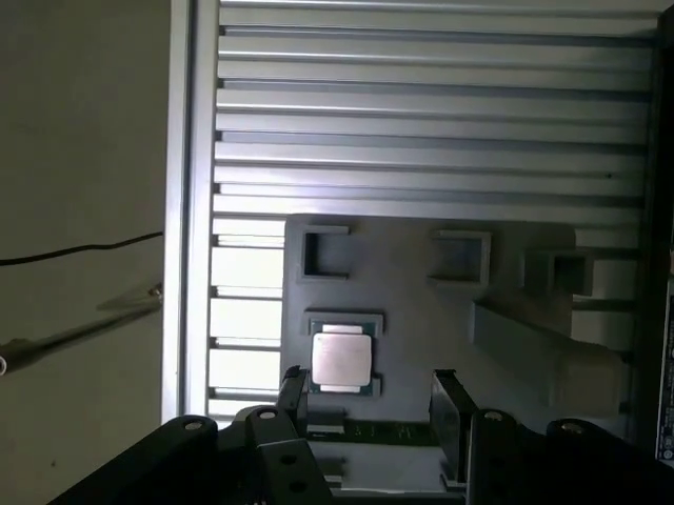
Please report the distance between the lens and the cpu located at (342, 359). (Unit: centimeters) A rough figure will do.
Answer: approx. 30 cm
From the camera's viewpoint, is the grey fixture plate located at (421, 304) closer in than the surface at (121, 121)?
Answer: yes
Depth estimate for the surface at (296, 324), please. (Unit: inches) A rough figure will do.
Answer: approx. 12 in
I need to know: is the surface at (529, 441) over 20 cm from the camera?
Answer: no
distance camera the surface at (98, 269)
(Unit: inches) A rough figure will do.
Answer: approx. 45 in
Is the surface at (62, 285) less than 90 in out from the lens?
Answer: yes
